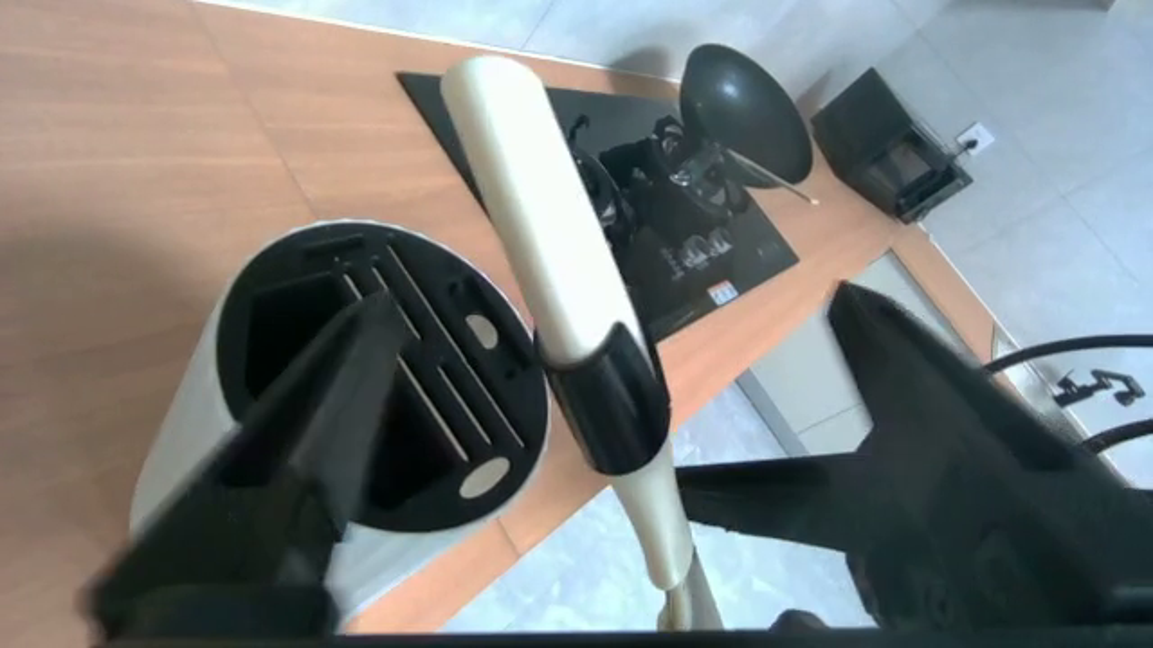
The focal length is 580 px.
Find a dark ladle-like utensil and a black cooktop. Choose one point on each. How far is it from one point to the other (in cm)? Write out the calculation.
Dark ladle-like utensil: pixel (739, 99), depth ≈ 101.8 cm
Black cooktop: pixel (723, 270), depth ≈ 85.8 cm
Offset across the image ≈ 32.7 cm
Depth offset = 101.8 − 85.8 = 16.0 cm
Distance = √(offset across the image² + depth offset²) = √(32.7² + 16.0²) = 36.4 cm
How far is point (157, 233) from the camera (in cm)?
39.6
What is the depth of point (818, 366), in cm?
186.4
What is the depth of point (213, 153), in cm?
45.5
